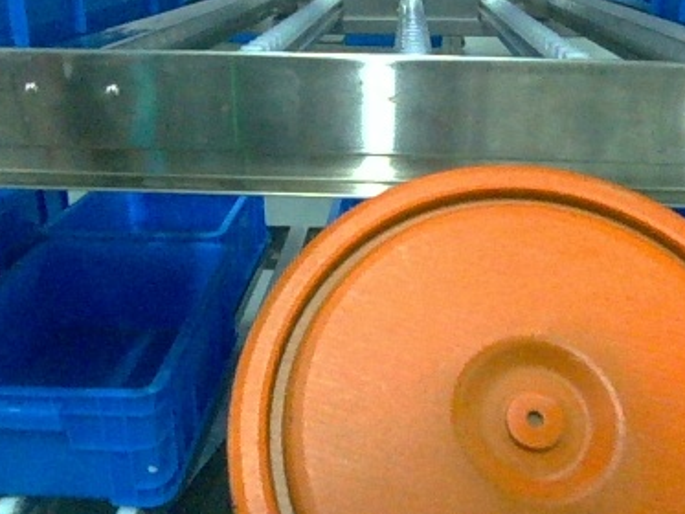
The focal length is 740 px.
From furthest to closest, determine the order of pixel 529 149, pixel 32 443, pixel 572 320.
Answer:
pixel 32 443
pixel 529 149
pixel 572 320

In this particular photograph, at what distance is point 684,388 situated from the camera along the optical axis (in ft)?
0.22

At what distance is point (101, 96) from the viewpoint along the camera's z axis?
496 millimetres

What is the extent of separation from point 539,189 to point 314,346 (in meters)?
0.03

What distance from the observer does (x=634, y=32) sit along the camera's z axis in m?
0.71

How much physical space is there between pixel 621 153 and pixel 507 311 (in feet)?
1.53

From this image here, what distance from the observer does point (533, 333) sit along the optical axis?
66 mm

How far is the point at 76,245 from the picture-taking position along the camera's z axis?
119.7 cm

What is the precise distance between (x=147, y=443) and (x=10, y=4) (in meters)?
0.49

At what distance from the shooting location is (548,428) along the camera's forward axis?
0.07m

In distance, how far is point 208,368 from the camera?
1.03m

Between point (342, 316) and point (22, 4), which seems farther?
point (22, 4)

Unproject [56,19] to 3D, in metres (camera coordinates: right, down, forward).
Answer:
(-0.227, -0.189, 0.586)

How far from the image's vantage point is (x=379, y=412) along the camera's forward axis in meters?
0.07

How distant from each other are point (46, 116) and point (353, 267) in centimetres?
49.2

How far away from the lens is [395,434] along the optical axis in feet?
0.22

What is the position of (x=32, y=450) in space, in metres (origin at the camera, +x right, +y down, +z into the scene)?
(-0.348, 0.218, 0.846)

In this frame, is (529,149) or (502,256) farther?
(529,149)

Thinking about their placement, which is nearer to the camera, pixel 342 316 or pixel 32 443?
pixel 342 316

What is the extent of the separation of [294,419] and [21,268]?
1.15 metres

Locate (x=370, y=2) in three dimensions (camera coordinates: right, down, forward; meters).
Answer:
(0.050, -0.464, 1.331)

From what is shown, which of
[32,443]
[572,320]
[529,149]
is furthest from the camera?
[32,443]
